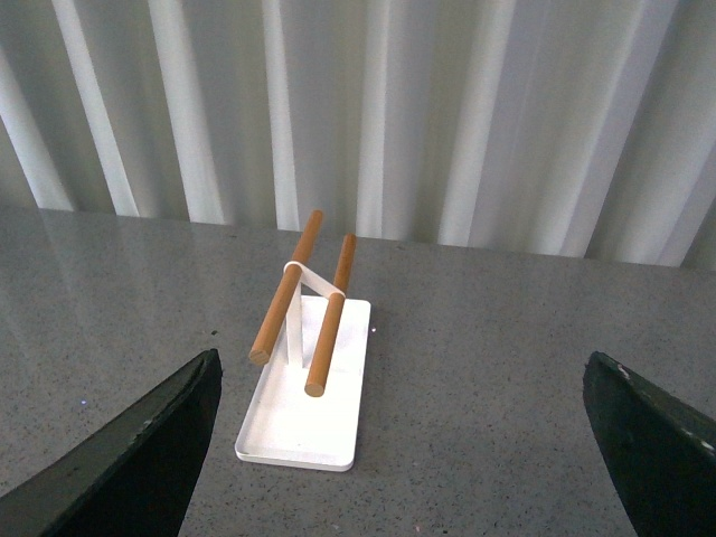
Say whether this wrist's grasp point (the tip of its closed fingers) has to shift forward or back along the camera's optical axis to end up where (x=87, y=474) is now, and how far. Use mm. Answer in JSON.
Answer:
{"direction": "back", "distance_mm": 39}

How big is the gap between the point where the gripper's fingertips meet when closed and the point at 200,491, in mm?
331

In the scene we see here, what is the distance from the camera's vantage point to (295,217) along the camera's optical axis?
74.3 centimetres

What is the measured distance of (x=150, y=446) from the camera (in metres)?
0.071

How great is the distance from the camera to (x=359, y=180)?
2.320ft

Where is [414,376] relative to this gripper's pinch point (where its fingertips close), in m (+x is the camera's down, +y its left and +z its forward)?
(0.087, -0.052, 0.379)

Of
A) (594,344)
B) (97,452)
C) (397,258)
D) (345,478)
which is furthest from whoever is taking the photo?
(397,258)

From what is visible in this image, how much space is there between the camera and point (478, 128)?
0.625 meters

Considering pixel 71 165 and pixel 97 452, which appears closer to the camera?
pixel 97 452

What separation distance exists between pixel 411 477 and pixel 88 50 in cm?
69.3

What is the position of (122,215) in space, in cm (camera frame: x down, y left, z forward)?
(-10.8, 42.3, 79.9)

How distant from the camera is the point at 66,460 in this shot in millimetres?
65

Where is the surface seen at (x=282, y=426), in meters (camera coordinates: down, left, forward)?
(0.141, 0.070, 0.415)

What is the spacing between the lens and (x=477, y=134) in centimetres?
63.1

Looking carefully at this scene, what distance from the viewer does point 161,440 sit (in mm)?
74

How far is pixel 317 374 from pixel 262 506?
12.4 cm

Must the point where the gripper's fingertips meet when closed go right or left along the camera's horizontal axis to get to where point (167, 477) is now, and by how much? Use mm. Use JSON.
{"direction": "left", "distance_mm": 42}

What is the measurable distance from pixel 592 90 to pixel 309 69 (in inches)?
15.17

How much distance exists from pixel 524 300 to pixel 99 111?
69.2 centimetres

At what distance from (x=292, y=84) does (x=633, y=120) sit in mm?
477

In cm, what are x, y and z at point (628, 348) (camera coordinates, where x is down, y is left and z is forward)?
(8.8, -32.6, 53.5)

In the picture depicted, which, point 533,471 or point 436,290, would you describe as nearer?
point 533,471

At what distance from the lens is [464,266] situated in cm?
68.9

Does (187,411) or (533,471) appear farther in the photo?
(533,471)

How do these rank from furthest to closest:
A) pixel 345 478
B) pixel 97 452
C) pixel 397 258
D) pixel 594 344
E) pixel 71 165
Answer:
pixel 71 165 → pixel 397 258 → pixel 594 344 → pixel 345 478 → pixel 97 452

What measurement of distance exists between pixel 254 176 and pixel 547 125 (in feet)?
1.530

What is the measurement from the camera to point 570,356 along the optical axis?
51.8cm
